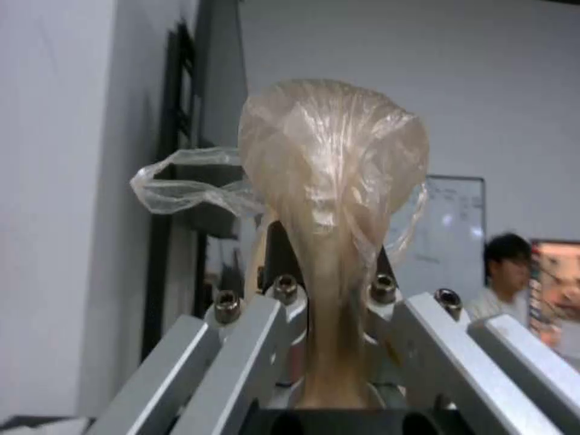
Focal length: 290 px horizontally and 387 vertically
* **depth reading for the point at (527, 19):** 3.26 meters.
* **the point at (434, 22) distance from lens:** 3.23 meters.
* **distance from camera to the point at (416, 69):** 3.16 meters.
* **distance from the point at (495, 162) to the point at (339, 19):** 2.02 meters.
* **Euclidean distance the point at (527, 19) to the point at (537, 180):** 1.37 meters.
